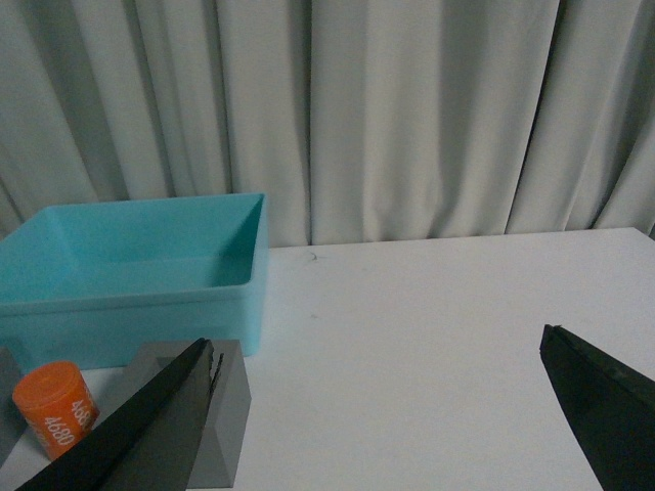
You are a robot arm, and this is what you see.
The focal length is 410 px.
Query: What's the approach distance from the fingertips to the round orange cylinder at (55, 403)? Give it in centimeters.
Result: about 14.0 centimetres
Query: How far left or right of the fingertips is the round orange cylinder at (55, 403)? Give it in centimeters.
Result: left 22.5 centimetres
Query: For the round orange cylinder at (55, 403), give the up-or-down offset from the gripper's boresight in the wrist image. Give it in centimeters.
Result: down 19.6 centimetres
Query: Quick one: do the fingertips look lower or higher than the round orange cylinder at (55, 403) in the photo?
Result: higher
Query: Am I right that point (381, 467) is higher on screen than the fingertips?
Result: no
